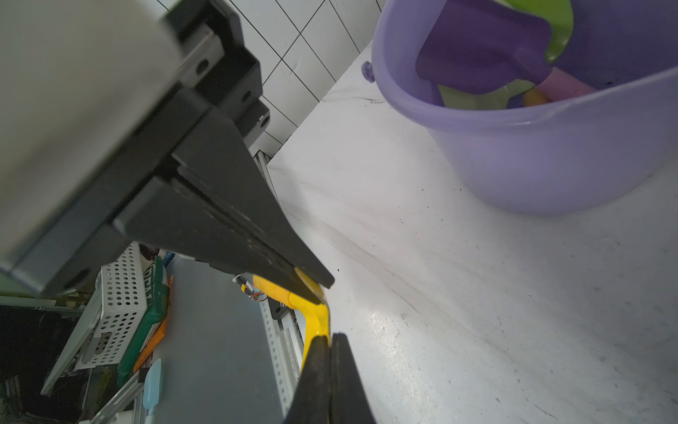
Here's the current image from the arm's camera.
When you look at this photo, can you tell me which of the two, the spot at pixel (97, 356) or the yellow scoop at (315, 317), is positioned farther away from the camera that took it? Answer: the spot at pixel (97, 356)
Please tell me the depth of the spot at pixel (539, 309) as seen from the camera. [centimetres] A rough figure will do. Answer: 21 cm
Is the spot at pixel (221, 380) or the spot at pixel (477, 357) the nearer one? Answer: the spot at pixel (477, 357)
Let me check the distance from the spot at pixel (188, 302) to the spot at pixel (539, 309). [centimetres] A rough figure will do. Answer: 67 cm
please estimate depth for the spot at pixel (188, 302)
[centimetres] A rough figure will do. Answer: 59 cm
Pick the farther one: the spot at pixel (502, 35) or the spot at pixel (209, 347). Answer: the spot at pixel (209, 347)
